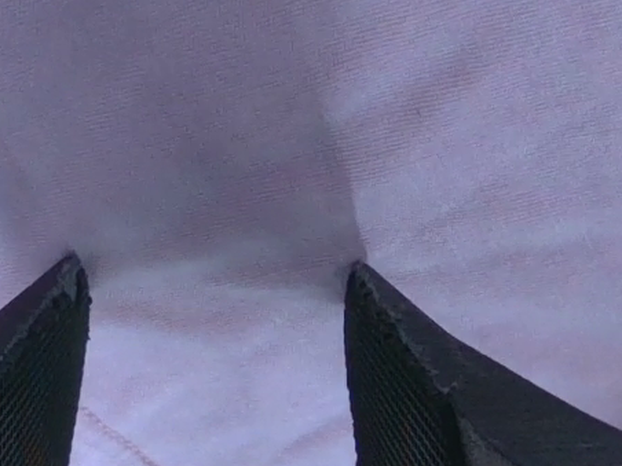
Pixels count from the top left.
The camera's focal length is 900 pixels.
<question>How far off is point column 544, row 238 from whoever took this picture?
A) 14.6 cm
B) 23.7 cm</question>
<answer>A) 14.6 cm</answer>
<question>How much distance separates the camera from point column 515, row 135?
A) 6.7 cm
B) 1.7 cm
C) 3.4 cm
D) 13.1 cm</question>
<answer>D) 13.1 cm</answer>
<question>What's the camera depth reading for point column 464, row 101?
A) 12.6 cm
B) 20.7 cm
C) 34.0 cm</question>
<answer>A) 12.6 cm</answer>
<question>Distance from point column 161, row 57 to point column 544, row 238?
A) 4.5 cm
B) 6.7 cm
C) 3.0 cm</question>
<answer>B) 6.7 cm</answer>
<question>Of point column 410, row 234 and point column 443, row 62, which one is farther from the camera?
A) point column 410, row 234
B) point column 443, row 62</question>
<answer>A) point column 410, row 234</answer>
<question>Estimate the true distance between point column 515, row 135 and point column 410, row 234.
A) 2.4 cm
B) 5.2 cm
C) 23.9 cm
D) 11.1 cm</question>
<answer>A) 2.4 cm</answer>
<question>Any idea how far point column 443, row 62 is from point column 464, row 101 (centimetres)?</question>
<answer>0.7 cm</answer>
